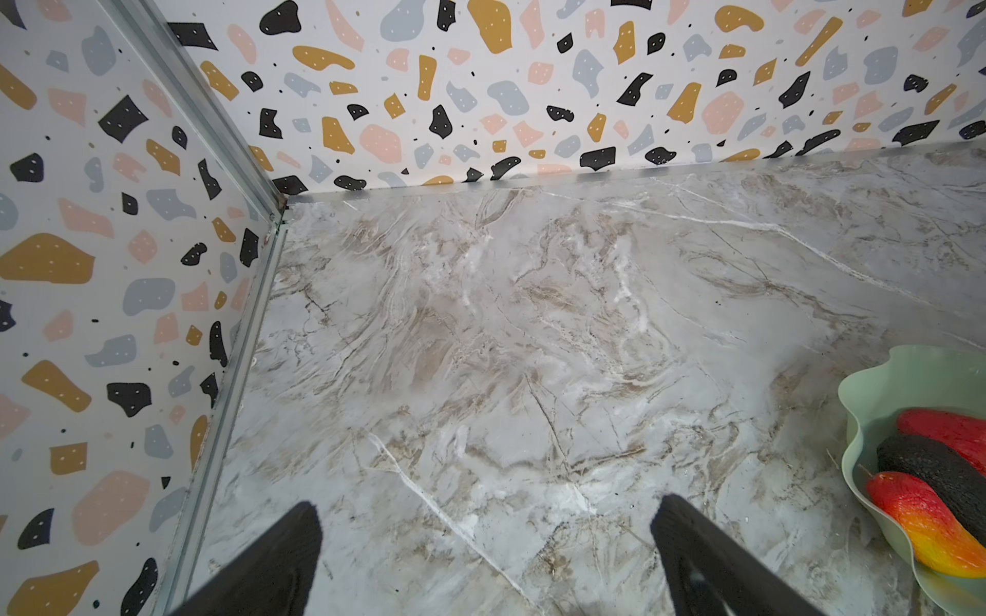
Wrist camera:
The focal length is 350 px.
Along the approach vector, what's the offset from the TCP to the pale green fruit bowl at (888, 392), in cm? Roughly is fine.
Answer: 20 centimetres
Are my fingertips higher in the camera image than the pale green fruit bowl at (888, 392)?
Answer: no
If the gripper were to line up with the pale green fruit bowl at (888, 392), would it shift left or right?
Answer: right
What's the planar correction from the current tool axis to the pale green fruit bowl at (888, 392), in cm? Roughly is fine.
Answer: 38 centimetres right / 11 centimetres down
